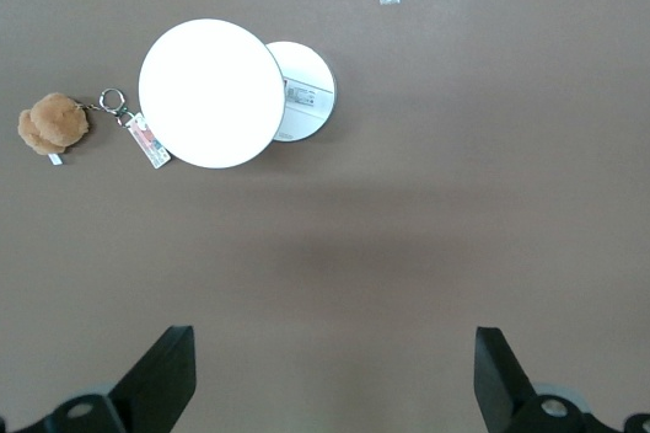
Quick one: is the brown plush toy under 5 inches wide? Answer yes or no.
yes
